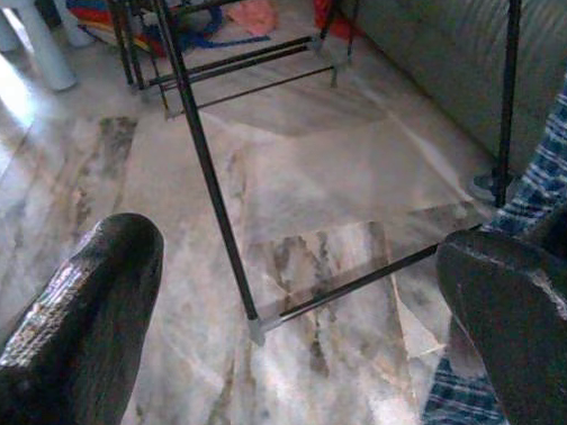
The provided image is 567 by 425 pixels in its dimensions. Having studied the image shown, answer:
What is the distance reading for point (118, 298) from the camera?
0.242ft

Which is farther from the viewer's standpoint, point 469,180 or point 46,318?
point 469,180

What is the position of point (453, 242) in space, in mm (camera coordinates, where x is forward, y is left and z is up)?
(98, -37, -7)

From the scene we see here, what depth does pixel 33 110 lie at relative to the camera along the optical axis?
1.158 metres

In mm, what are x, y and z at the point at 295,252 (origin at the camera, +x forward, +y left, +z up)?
(910, -23, -82)

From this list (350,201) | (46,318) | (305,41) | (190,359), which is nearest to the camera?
(46,318)

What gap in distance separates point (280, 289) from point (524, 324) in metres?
0.799

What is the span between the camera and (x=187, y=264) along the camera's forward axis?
0.890m

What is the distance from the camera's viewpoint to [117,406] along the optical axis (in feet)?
0.255

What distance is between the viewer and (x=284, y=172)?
103.8 cm

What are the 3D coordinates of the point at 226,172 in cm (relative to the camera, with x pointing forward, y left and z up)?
(103.6, 12.9, 8.9)

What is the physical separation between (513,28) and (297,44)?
0.704 meters

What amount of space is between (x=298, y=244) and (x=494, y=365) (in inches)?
33.10

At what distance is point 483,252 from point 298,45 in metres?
1.333

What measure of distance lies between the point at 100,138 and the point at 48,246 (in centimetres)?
31.2

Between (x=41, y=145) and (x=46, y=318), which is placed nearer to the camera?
(x=46, y=318)

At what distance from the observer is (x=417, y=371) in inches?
30.26

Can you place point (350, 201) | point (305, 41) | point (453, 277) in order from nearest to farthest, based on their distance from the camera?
1. point (453, 277)
2. point (350, 201)
3. point (305, 41)

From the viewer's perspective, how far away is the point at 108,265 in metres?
0.074

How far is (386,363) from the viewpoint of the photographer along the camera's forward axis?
775 mm

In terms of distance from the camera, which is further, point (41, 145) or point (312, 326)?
point (41, 145)

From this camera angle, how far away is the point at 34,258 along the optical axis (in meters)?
0.896

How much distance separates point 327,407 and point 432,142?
677 mm
